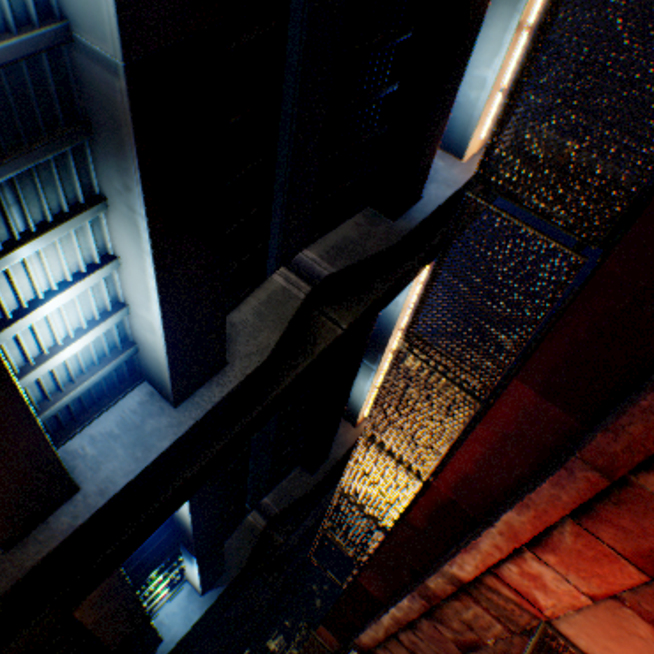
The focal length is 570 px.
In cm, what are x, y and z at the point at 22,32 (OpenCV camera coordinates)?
(-455, -438, 788)

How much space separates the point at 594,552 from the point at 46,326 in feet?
36.4

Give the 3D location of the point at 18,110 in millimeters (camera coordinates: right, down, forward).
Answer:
(-5025, -3519, 8643)

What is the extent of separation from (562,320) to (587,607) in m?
4.42

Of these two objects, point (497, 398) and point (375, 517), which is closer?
point (497, 398)

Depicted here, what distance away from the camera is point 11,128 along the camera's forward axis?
8.73m

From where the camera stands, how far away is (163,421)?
627 inches

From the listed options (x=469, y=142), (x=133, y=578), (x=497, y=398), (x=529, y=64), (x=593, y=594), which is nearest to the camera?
(x=529, y=64)

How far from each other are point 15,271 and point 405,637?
37.3 feet

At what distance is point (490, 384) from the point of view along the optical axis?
664 centimetres

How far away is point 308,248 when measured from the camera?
68.0 feet

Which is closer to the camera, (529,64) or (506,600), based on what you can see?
(529,64)

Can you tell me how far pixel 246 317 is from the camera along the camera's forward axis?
60.6ft

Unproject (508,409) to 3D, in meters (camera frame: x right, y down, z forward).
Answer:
(1.99, 0.90, 6.58)

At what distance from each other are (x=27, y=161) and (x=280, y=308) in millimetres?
10740

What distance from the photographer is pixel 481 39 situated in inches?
841

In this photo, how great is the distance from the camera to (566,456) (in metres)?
6.00

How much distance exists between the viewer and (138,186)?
31.9 feet

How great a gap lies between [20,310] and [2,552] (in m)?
6.38

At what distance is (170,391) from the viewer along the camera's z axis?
15.6m

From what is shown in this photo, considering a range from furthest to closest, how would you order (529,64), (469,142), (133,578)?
1. (133,578)
2. (469,142)
3. (529,64)

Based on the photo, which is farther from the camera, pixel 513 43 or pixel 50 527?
pixel 513 43

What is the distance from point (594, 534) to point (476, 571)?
2469 mm
